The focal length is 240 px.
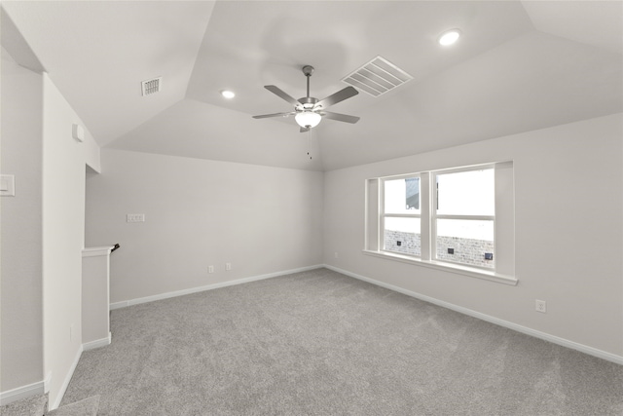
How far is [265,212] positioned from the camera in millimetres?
5035

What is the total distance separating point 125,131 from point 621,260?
19.0ft

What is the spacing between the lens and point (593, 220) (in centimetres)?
240

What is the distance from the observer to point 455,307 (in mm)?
3418

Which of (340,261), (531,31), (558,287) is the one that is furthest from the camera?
(340,261)

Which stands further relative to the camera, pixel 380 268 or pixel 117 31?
pixel 380 268

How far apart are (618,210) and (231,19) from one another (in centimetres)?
387

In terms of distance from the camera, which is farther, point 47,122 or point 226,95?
point 226,95

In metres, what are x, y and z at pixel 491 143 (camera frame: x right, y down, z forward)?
(2.34, -0.84, 3.10)

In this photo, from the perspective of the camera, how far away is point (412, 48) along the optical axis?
7.09 feet

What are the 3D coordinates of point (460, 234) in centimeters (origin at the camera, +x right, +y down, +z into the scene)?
(225, 40, 359)

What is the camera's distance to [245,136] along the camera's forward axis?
4113 mm

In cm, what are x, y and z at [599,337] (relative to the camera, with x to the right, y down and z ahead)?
(284, 128, 235)

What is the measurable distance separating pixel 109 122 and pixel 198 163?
57.7 inches

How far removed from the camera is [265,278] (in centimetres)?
496

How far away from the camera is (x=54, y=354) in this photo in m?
1.75

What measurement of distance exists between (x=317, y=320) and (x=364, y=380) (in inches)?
46.1

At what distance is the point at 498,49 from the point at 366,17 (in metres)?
1.31

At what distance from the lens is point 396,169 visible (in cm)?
427

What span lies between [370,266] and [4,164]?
15.4 feet

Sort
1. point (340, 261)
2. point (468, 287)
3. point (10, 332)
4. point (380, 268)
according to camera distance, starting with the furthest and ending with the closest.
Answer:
point (340, 261)
point (380, 268)
point (468, 287)
point (10, 332)

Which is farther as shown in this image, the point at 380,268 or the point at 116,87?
the point at 380,268

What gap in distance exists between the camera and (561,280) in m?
2.58
